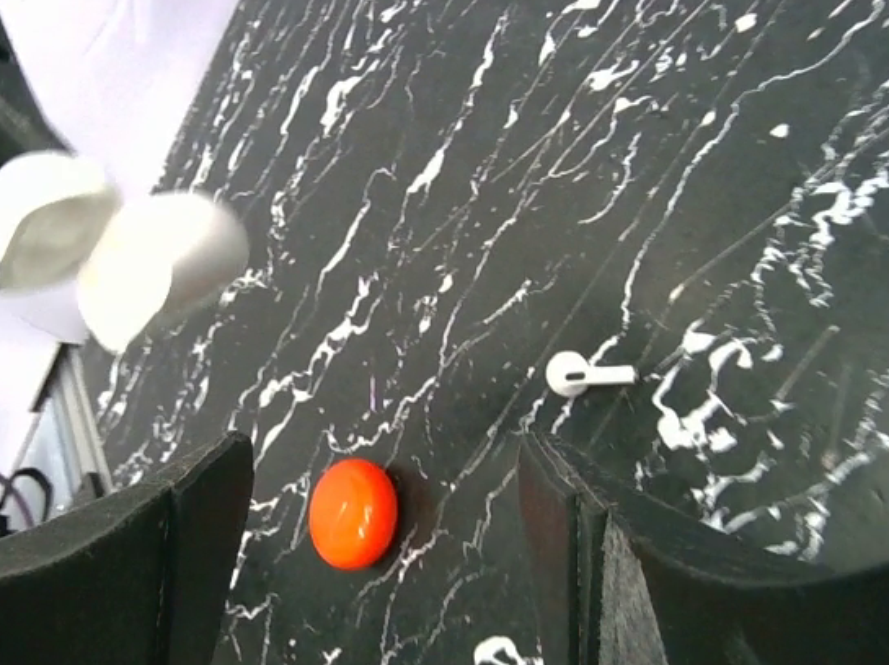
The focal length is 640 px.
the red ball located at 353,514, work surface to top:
23mm.
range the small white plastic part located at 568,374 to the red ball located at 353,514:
114mm.
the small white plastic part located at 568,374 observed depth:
230mm.
